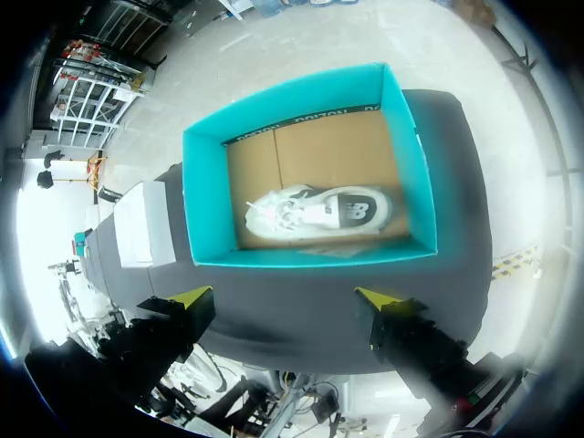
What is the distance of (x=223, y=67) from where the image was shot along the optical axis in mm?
1392

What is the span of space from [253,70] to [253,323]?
1769 millimetres

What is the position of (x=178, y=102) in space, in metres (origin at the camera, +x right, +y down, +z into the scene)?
(-1.223, -1.340, 1.644)

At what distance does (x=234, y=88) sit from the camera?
1348 millimetres

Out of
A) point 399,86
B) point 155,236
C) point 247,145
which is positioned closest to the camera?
point 399,86

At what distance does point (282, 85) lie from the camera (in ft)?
0.831

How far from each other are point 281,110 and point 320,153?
122 mm

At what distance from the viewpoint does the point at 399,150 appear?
0.951 ft

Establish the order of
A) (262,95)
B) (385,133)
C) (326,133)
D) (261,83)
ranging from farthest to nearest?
(261,83) > (326,133) > (385,133) > (262,95)

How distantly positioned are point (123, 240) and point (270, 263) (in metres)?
0.760

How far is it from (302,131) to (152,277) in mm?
825

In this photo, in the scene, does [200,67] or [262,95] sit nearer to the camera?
[262,95]

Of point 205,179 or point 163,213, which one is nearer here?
point 205,179

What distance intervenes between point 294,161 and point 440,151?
1.076 ft

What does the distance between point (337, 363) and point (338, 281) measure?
25.4cm

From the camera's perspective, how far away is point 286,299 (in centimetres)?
44.1

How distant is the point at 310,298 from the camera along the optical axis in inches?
16.48

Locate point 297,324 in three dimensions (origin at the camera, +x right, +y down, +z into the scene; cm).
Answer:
(2.8, 26.2, 43.5)

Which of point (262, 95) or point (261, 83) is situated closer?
point (262, 95)

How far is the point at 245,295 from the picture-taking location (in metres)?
0.485

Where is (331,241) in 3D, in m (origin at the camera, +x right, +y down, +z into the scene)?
(0.094, 0.043, 0.385)

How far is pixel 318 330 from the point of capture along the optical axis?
41.5cm

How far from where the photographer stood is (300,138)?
399mm
